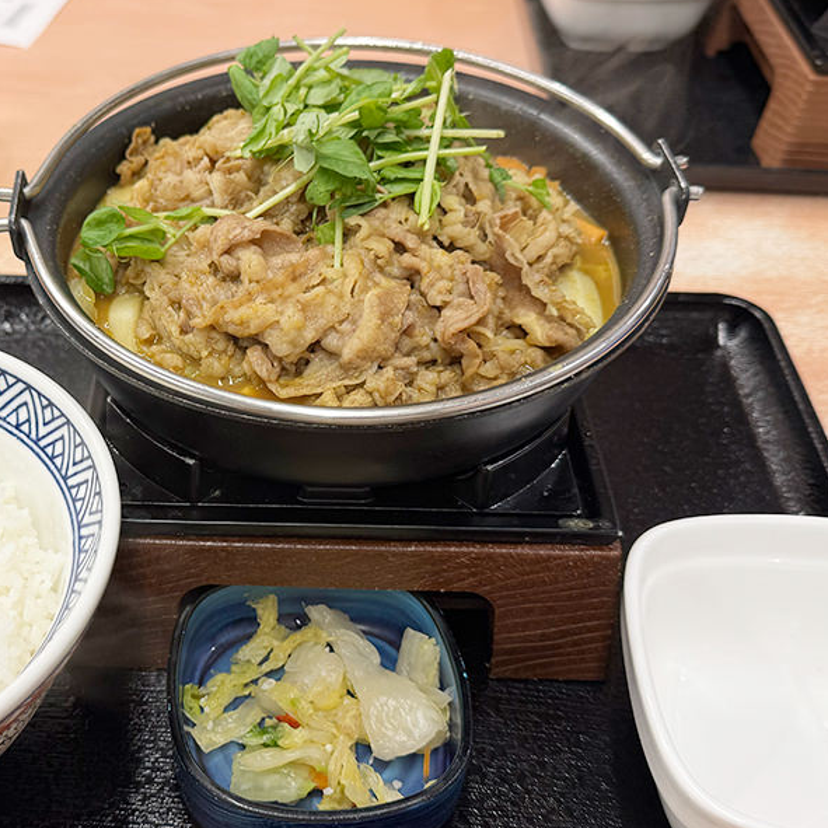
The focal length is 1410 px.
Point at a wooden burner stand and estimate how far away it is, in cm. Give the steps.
Pixel: (505, 575)
Edge pixels: (111, 580), (615, 600)
Size in pixels = sqrt((615 - 111)**2 + (600 - 580)**2) = 504 px
Physical size ~ 13.1 cm
Depth = focal length * physical size / size in pixels = 1410 * 13.1 / 504 = 36.6 cm
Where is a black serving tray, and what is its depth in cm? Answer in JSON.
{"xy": [524, 737], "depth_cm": 36.9}
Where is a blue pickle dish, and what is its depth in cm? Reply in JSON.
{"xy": [304, 818], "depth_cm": 31.8}
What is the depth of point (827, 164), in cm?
55.1
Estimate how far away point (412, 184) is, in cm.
37.7
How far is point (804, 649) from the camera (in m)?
0.367
